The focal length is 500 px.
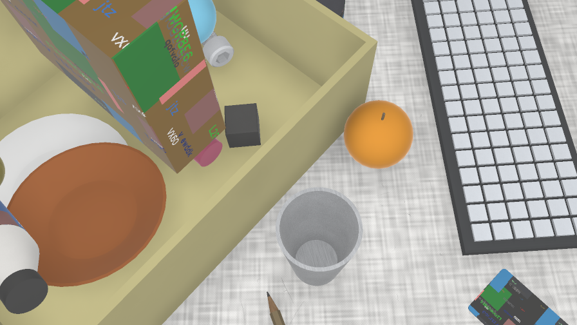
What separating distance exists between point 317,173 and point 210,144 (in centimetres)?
11.4

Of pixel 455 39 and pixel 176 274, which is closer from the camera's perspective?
pixel 176 274

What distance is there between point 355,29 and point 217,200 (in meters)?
0.192

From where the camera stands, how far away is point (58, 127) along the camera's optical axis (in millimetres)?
531

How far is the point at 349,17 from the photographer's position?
59.6 cm

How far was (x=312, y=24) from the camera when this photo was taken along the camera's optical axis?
475mm

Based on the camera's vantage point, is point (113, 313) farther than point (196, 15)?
No

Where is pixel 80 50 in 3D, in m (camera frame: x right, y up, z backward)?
(-0.142, 0.076, -0.343)

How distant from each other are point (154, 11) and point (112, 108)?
0.150 metres

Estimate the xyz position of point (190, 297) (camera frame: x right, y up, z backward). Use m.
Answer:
(-0.091, -0.126, -0.469)

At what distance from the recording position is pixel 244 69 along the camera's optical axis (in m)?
0.568

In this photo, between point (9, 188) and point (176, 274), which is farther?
point (9, 188)

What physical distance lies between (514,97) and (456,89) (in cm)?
6.0

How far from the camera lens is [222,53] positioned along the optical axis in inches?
22.27

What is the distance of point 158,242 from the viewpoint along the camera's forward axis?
0.489m

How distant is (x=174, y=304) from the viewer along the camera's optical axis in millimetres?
453

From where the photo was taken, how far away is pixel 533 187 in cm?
48.5
